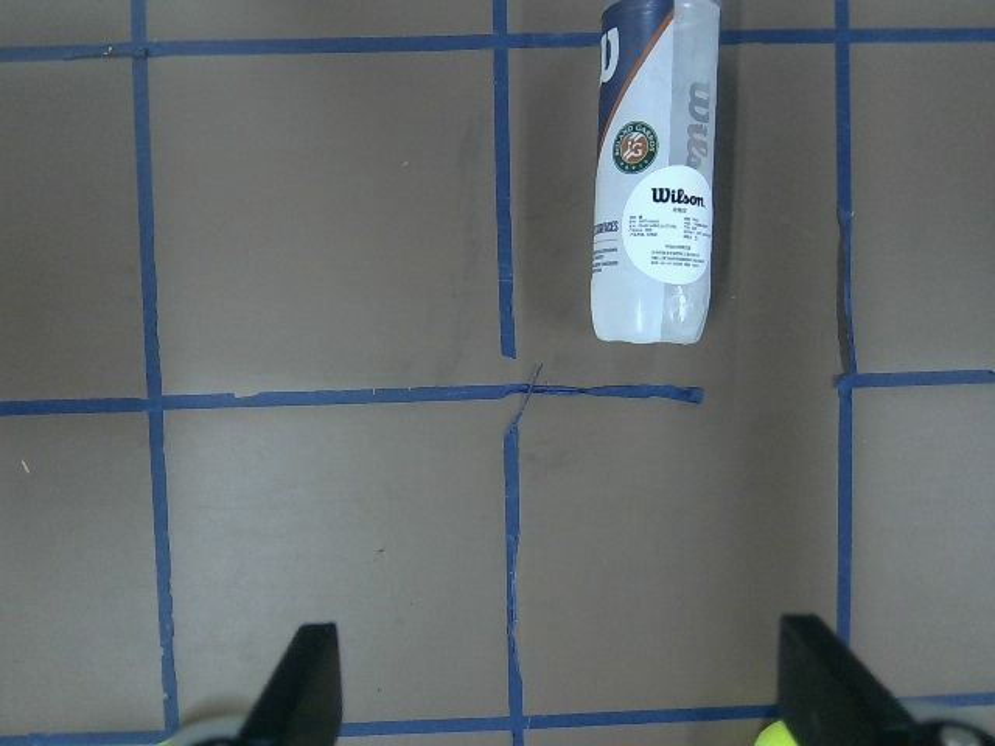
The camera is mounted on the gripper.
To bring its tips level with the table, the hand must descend 34 cm.
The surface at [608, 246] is 6 cm above the table.
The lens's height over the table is 50 cm.
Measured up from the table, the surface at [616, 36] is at 6 cm.
